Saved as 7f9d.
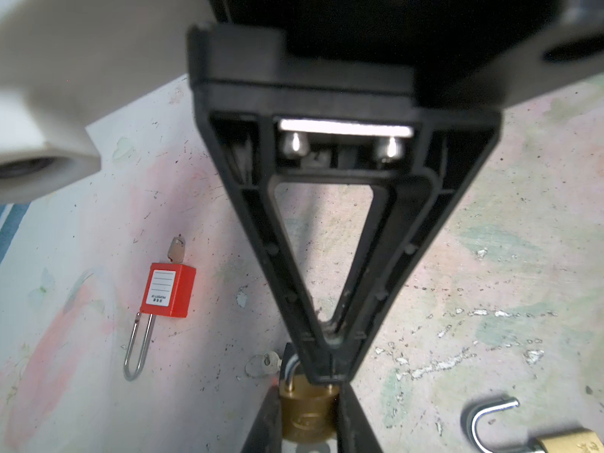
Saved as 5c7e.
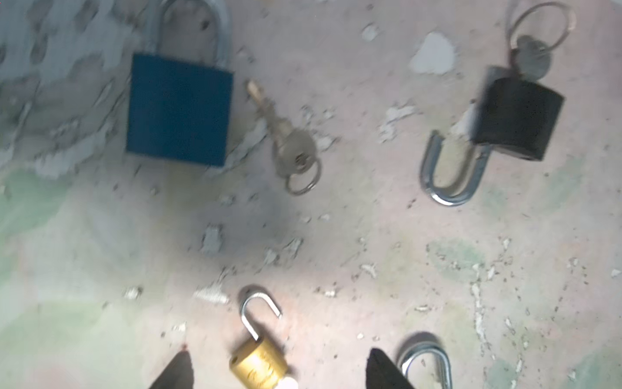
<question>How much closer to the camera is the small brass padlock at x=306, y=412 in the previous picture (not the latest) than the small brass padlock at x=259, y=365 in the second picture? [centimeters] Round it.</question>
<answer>6 cm</answer>
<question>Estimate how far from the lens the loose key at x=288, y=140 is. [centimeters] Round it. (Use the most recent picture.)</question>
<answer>around 13 cm</answer>
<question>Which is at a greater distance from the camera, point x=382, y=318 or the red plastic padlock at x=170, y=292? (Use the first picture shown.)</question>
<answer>the red plastic padlock at x=170, y=292</answer>
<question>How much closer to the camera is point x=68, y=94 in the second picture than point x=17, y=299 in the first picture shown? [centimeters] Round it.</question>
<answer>23 cm</answer>
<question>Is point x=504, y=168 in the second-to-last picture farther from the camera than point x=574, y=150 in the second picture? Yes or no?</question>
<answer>yes</answer>
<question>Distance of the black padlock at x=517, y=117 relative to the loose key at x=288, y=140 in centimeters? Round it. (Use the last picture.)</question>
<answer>around 10 cm</answer>
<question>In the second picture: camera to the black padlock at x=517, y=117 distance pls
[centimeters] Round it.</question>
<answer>around 14 cm</answer>
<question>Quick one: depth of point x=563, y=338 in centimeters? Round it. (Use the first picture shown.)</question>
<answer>around 15 cm</answer>
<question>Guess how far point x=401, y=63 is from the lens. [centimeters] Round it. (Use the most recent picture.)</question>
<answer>around 14 cm</answer>
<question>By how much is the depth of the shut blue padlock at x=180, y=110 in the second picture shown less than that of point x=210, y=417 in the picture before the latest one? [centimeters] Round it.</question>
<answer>10 cm</answer>
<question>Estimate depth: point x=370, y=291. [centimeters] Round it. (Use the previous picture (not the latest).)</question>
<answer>around 7 cm</answer>
